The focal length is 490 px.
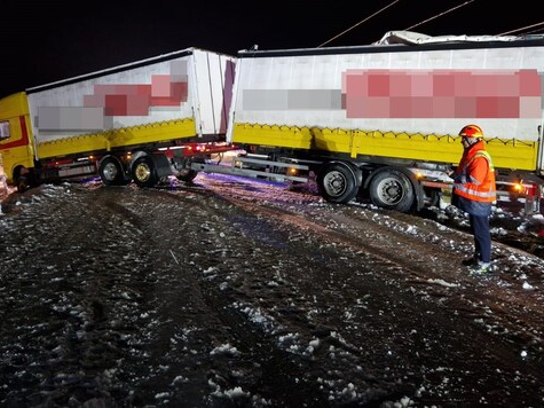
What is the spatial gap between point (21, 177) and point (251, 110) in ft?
28.9

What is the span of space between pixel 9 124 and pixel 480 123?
13667 mm

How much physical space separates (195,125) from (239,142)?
4.22 feet

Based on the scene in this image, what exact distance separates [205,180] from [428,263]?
9860 mm

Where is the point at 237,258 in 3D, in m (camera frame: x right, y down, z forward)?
(-0.44, 0.69, 6.13)

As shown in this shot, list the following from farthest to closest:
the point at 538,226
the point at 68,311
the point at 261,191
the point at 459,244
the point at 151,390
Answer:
the point at 261,191
the point at 538,226
the point at 459,244
the point at 68,311
the point at 151,390

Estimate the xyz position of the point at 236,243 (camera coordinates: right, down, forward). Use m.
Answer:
(-0.51, 0.56, 6.87)

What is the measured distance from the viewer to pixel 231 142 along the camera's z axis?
1151 centimetres

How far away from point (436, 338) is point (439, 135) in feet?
20.0

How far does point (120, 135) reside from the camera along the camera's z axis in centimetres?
1301

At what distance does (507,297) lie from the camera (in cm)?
511

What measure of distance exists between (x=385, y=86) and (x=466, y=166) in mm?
4219

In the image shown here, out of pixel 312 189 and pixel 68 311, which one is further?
pixel 312 189

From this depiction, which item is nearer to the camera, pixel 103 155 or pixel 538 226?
pixel 538 226

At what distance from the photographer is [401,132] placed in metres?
9.68

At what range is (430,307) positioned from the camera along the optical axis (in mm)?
4732

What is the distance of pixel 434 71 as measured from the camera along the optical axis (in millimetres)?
9246

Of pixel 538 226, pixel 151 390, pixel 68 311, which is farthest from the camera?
pixel 538 226

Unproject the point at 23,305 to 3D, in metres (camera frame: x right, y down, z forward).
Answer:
(-2.34, 0.95, 4.45)

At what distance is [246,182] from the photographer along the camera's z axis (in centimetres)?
1447

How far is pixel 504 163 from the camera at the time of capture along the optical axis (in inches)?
354

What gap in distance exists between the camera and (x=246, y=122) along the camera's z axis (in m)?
11.2

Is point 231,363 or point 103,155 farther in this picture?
point 103,155
